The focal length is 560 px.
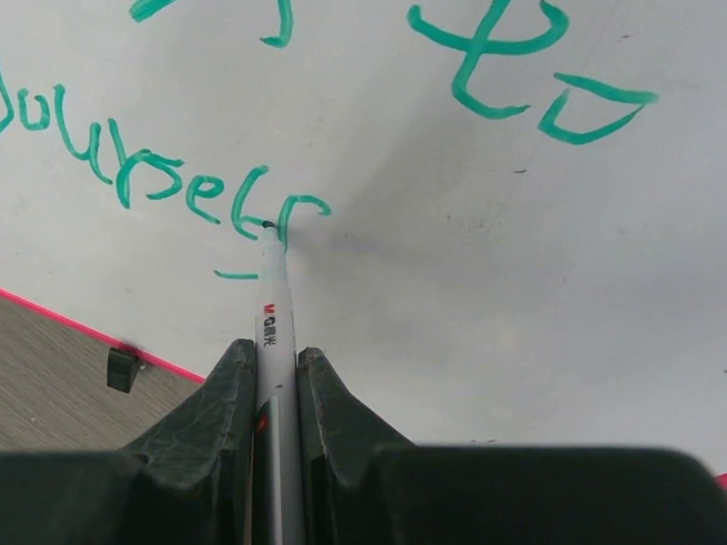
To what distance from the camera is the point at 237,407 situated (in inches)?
3.82

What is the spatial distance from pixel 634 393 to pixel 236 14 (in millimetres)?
166

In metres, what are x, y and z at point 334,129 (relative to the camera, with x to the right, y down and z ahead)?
(-0.008, -0.037, 0.146)

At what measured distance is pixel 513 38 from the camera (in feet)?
0.387

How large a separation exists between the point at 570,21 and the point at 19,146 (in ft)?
0.582

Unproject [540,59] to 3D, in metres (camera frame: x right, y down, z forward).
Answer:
(0.035, -0.043, 0.120)

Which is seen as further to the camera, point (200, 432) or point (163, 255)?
point (163, 255)

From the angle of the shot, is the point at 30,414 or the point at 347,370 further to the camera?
the point at 30,414

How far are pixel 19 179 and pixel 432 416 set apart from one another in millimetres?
193

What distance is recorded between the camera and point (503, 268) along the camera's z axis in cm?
16.6

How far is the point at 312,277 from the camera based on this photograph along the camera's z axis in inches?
7.63

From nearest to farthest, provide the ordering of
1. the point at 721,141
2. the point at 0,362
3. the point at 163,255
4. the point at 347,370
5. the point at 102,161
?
the point at 721,141, the point at 102,161, the point at 163,255, the point at 347,370, the point at 0,362

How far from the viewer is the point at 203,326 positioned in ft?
0.798

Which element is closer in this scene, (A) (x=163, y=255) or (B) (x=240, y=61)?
(B) (x=240, y=61)

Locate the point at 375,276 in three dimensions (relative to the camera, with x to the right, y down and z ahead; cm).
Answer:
(0.3, 0.1, 18.3)

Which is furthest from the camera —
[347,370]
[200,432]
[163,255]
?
[347,370]

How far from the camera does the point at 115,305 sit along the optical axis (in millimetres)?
253

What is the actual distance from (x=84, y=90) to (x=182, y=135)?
1.29 inches

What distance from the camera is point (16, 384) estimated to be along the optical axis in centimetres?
30.8

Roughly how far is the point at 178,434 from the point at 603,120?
0.350ft

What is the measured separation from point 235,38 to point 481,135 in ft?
0.208

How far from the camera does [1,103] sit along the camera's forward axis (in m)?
0.172

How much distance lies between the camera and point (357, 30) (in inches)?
4.90
